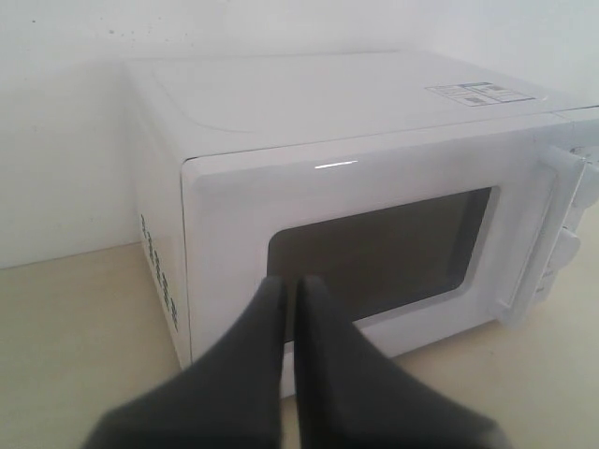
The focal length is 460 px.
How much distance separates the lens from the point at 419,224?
1.251 ft

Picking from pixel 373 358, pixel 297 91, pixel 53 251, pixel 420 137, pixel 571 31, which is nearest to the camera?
pixel 373 358

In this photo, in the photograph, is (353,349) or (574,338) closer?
(353,349)

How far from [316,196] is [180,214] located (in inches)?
3.80

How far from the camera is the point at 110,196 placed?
57.1 cm

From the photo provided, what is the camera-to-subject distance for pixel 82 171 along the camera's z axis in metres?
0.541

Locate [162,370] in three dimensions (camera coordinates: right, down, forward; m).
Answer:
(-0.136, 0.168, 0.467)

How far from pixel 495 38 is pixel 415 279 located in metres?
0.458

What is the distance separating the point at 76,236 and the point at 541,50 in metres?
0.748

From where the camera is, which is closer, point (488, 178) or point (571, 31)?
point (488, 178)

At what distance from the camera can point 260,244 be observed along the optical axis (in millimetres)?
316

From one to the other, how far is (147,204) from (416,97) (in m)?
0.289

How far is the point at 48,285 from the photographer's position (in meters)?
0.572

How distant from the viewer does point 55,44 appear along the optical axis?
0.463m

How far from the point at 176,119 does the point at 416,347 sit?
1.093 feet

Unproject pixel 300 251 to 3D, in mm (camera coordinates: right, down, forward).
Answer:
(2, 35, 339)

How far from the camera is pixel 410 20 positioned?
616mm

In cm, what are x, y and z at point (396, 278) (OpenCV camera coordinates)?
(8.8, 6.7, 41.3)

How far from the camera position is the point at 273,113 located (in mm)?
368

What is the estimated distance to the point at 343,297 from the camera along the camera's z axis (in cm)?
39.5

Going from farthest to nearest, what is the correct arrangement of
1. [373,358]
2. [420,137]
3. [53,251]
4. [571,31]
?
[571,31], [53,251], [420,137], [373,358]

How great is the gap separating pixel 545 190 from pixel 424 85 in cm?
15.2

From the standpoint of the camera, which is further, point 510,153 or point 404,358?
point 404,358
